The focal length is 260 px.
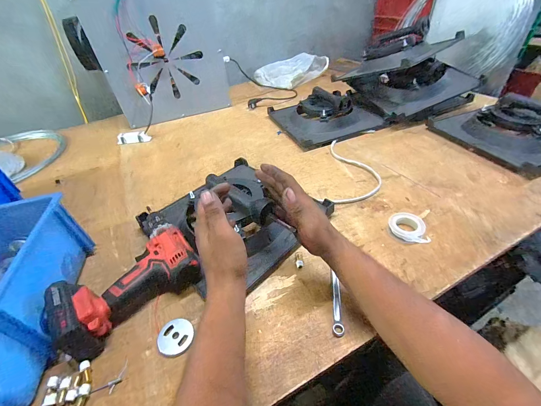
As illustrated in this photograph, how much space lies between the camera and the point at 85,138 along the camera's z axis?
96.3 centimetres

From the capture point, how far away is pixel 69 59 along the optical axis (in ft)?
3.23

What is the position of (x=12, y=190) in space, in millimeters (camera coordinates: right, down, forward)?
(-647, -30, 647)

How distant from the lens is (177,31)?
0.86 metres

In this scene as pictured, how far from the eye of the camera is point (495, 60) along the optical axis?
2.827 ft

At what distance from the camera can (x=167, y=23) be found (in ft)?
2.73

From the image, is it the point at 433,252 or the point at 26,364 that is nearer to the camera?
the point at 26,364

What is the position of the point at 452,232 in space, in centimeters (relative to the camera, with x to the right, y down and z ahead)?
(33.9, 5.6, 47.9)

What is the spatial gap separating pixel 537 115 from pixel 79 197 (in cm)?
115.9

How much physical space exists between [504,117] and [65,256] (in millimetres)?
1038

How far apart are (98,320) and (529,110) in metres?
1.01

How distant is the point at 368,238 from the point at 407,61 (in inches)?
23.22

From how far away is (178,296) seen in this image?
0.43 metres

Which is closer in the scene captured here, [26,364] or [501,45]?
[26,364]

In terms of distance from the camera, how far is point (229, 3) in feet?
3.60

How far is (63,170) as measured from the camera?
0.79m

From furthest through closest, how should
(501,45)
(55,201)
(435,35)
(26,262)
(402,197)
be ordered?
1. (435,35)
2. (501,45)
3. (402,197)
4. (55,201)
5. (26,262)

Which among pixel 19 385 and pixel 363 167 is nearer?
pixel 19 385

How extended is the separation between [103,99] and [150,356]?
1125 mm

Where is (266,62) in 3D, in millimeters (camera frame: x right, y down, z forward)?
(-19, -707, 1300)

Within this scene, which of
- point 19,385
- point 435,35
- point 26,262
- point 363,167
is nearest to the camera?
point 19,385

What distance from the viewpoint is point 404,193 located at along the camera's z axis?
57.1 cm

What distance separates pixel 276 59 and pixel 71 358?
1.38m
